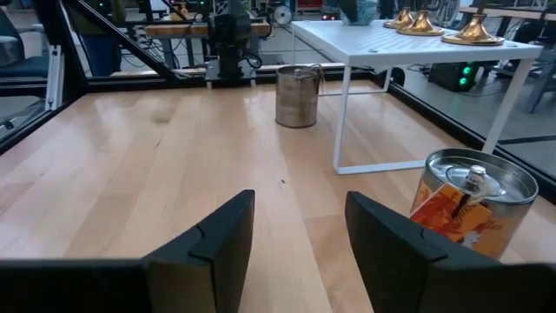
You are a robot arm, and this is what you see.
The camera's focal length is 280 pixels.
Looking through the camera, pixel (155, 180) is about 14.2 inches away.
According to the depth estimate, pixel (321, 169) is 15.1 inches from the camera.
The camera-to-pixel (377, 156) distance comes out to 16.2 inches.
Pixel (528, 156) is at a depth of 80.7 inches.
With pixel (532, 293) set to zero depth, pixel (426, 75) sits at 147.5 inches.
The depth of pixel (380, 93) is 25.3 inches.
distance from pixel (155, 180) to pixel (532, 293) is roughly 14.8 inches
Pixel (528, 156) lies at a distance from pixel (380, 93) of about 84.6 inches.
